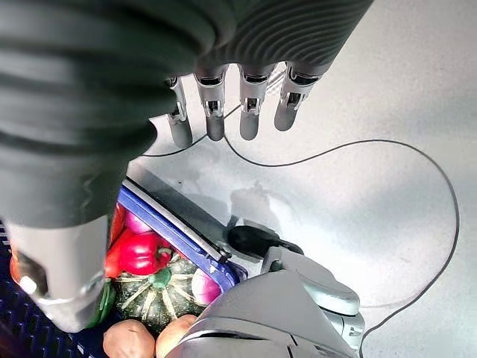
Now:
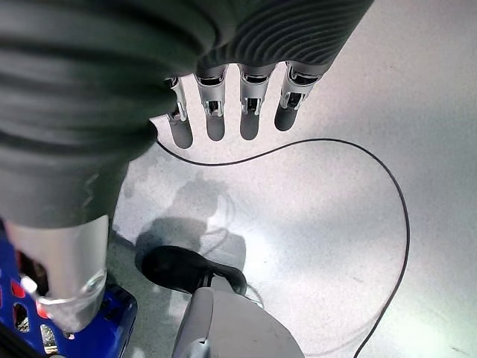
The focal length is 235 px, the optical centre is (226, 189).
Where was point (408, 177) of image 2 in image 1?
[458, 170]
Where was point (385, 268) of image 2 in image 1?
[433, 252]
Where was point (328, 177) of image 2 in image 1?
[377, 173]
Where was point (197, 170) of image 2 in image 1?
[263, 170]
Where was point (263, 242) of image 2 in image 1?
[318, 226]
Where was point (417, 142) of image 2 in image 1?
[468, 138]
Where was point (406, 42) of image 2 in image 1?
[458, 43]
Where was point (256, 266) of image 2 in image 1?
[312, 245]
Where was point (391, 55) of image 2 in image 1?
[442, 58]
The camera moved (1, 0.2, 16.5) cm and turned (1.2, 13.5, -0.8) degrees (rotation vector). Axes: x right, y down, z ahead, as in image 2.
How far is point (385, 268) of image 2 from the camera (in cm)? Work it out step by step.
In image 1: (433, 252)
Lens distortion: small
With the camera's turn undone = (433, 252) rotated by (-1.2, -13.5, 0.8) degrees = (350, 249)
Disparity in x = 350 - 385 = -35 px
Pixels from centre = 350 - 226 = 124 px
Depth = (focal length · move right - pixels from centre · move ahead) / disparity = (235 · 1 - 124 · 16.5) / (-35) = (235 - 2046) / (-35) = -1811 / (-35) = 51.7 cm
